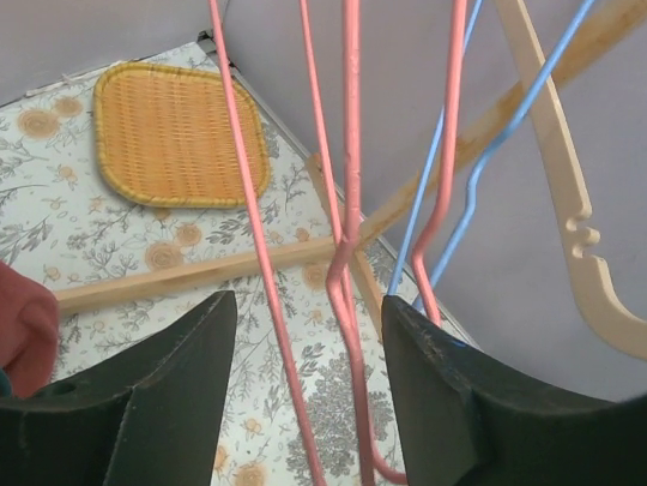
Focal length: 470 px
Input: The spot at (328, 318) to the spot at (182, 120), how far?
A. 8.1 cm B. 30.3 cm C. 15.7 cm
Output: B
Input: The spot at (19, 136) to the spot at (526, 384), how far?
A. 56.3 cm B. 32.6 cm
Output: A
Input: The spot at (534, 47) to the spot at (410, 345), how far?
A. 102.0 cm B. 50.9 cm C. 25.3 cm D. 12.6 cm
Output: C
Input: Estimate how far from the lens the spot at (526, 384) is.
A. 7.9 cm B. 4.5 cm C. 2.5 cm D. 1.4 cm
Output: A
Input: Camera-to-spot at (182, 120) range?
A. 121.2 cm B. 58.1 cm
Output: B
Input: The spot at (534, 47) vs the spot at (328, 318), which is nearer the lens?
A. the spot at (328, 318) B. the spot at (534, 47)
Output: B
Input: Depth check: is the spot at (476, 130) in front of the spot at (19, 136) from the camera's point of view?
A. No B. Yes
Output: B
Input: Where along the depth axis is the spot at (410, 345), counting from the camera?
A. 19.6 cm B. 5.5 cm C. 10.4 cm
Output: C
